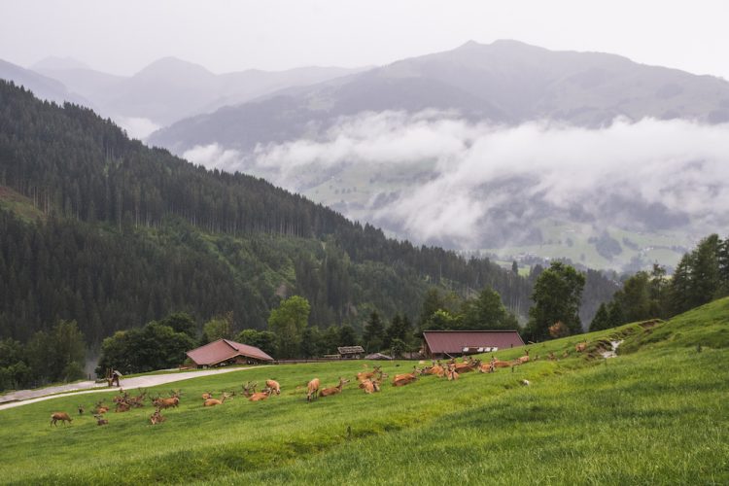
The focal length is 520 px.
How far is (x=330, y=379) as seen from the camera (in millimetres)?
49625

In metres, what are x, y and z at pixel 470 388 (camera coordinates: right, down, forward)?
(5.56, 7.59, 27.25)

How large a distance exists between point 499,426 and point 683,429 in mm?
5539

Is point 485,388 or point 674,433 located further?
point 485,388

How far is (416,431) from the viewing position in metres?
18.4

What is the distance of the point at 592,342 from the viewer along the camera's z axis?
47.3m

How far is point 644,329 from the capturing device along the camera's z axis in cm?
5481

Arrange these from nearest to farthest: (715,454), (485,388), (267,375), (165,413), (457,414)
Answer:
(715,454) → (457,414) → (485,388) → (165,413) → (267,375)

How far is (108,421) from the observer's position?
36.9 m

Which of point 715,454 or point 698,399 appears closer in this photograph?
point 715,454

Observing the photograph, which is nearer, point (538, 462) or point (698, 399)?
point (538, 462)

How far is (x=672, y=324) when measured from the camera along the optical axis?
4616 cm

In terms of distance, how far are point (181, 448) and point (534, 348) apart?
151ft

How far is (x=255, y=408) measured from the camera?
32.9m

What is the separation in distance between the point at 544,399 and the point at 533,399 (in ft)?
1.65

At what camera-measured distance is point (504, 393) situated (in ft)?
81.2

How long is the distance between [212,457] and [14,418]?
39.1m

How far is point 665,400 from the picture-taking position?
57.1 ft

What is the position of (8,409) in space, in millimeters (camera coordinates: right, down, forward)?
(-37333, 17469, 54656)

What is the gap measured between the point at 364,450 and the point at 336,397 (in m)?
17.3

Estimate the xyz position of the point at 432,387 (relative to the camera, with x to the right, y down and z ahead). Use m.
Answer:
(4.11, 8.79, 31.75)

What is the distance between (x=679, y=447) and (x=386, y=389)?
79.2 ft

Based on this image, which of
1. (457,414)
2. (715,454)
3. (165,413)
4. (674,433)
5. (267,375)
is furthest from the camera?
(267,375)
